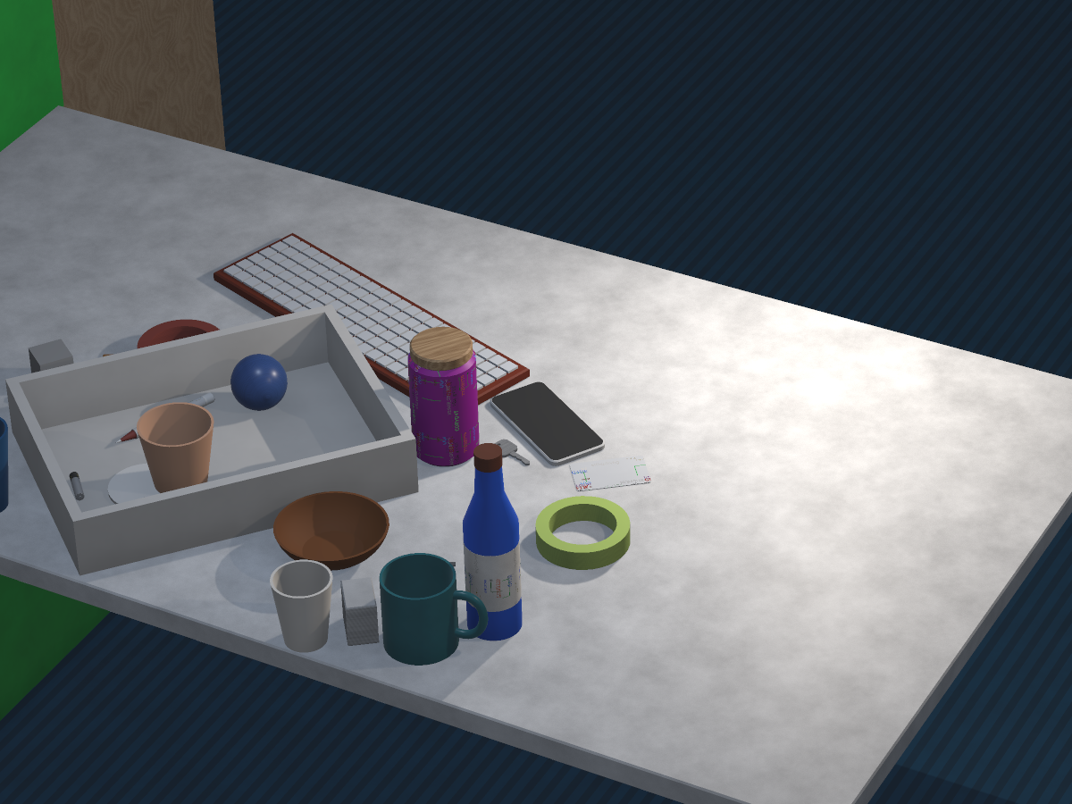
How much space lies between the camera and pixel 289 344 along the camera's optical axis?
4.399 m

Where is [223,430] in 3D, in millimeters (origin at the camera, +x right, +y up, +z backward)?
(-365, -33, -4323)

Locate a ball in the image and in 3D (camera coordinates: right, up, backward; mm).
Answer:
[258, 381], at (-324, 23, -4311)

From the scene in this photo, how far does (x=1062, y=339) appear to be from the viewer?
595.5cm

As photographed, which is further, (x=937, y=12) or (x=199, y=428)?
(x=937, y=12)

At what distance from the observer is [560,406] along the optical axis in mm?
4337

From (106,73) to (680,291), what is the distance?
168.1 centimetres

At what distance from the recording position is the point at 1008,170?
20.955 ft

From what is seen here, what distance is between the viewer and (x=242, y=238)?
183.89 inches

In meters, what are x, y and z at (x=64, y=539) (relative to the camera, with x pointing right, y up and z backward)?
(-0.529, -0.154, -4.147)

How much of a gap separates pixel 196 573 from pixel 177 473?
139 mm

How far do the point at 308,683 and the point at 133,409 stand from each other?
1.016m

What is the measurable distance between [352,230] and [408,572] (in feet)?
2.647

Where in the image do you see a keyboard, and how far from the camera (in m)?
(360, 307), 4.504 m

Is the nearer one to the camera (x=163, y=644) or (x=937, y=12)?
(x=163, y=644)

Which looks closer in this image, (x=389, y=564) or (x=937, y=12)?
(x=389, y=564)

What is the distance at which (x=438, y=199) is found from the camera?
20.850 feet

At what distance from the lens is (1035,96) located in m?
6.589

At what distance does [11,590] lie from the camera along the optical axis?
517.1cm
